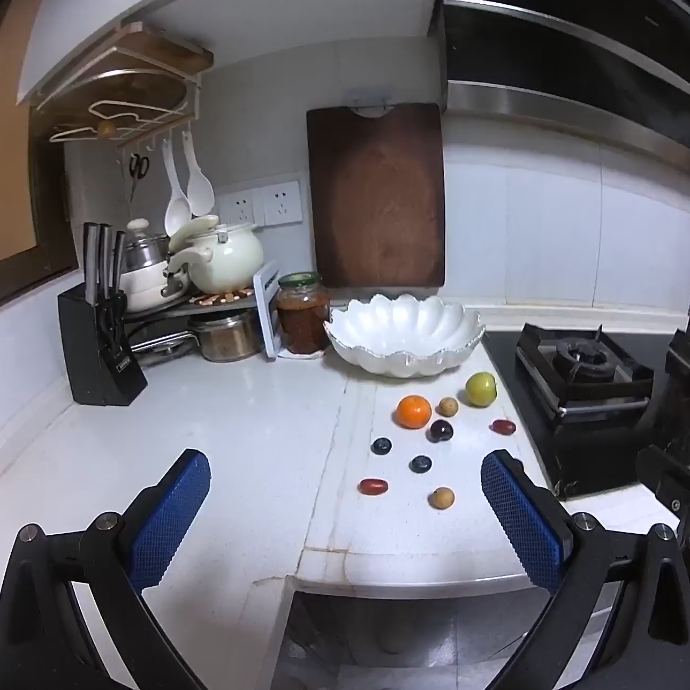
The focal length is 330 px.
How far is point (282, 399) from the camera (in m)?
0.511
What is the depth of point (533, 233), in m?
0.604
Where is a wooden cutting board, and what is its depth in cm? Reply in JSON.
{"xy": [376, 198], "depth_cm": 59.9}
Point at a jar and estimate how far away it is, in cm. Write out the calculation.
Location: (302, 313)
Opposite edges: (278, 314), (327, 314)
Apparent size = 327 - 278 = 49 px
Physical size ~ 9.2 cm
Depth = focal length * physical size / apparent size = 330 * 9.2 / 49 = 62.0 cm
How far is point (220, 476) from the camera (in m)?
0.364
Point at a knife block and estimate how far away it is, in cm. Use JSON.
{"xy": [100, 350], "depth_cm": 45.9}
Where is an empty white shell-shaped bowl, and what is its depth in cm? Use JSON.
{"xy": [406, 337], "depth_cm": 66.0}
